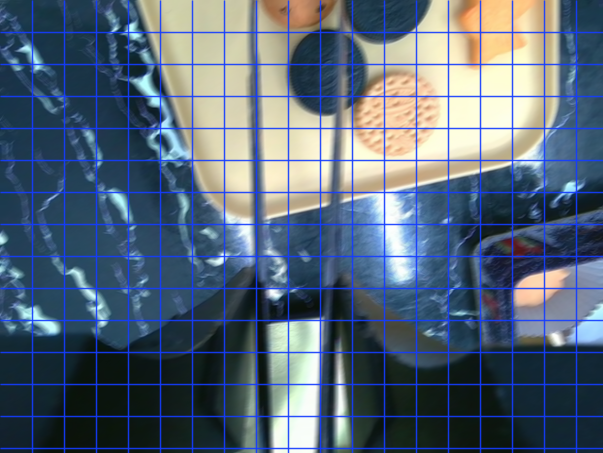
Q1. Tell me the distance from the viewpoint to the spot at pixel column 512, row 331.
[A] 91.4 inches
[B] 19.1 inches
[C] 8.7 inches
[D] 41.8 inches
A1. C

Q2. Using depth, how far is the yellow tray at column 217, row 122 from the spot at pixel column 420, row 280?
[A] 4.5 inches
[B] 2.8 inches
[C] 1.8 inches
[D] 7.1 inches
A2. D

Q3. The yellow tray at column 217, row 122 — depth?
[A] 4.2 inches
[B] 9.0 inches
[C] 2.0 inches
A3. B

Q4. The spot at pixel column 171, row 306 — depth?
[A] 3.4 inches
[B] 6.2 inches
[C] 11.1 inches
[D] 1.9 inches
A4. C

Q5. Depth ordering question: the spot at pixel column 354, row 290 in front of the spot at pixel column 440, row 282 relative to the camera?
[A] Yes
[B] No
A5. A

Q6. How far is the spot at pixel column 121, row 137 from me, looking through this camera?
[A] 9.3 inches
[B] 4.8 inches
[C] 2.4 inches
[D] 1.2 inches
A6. A

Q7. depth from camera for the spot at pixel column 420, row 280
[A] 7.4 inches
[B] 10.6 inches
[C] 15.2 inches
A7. B

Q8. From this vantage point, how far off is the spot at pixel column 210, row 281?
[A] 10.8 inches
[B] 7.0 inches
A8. A

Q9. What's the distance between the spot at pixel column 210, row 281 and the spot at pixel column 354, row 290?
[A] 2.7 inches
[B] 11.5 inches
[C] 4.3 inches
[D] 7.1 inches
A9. D

